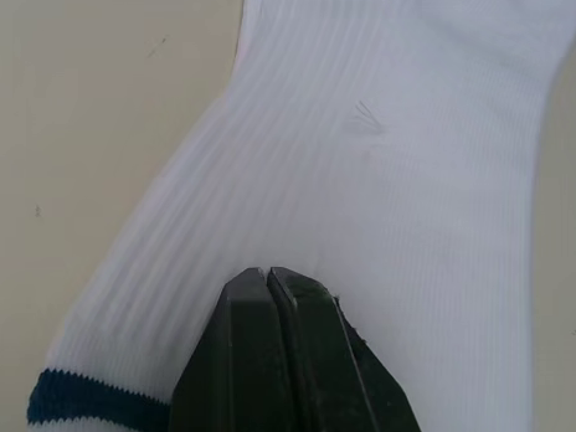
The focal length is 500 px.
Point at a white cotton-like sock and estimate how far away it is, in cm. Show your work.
Location: (360, 159)
Edge pixels: (128, 221), (529, 270)
Apparent size = sqrt((529 - 128)^2 + (270 - 221)^2) = 404 px
True size: about 8.5 cm
Depth = focal length * true size / apparent size = 500 * 8.5 / 404 = 10.5 cm
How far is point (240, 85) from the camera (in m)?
0.121
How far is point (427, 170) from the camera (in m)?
0.111
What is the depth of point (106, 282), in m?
0.093
